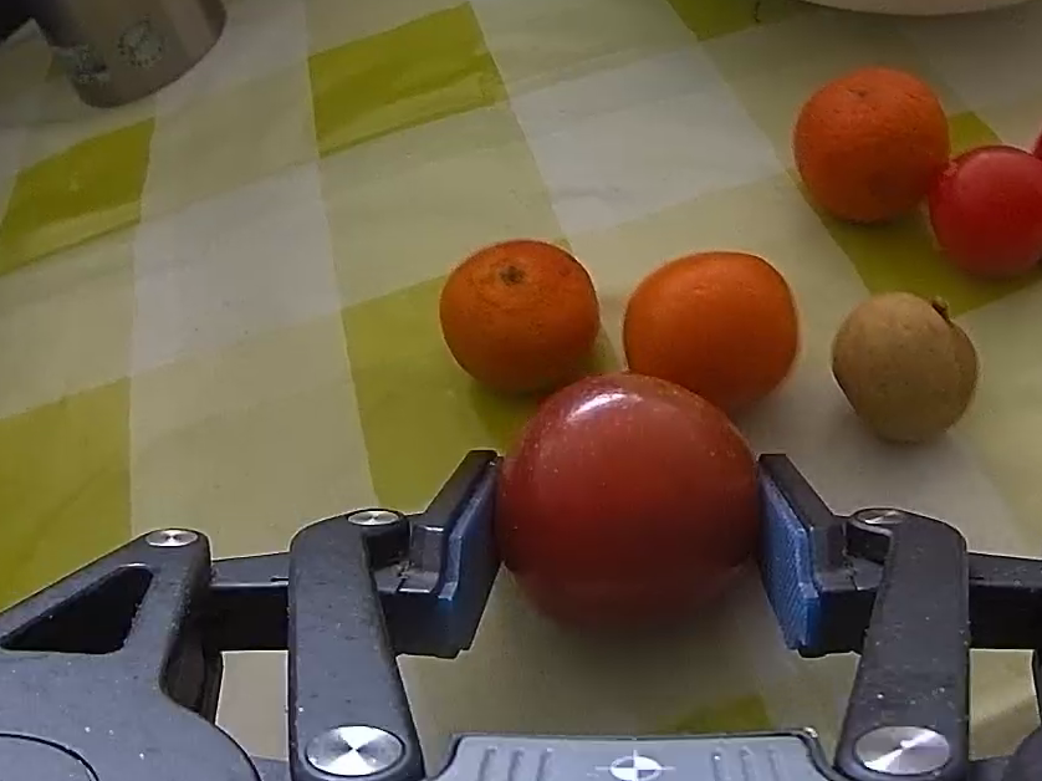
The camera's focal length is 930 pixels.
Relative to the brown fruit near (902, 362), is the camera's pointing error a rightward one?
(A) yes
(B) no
(B)
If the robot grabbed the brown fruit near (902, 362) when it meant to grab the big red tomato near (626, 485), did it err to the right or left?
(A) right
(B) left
(A)
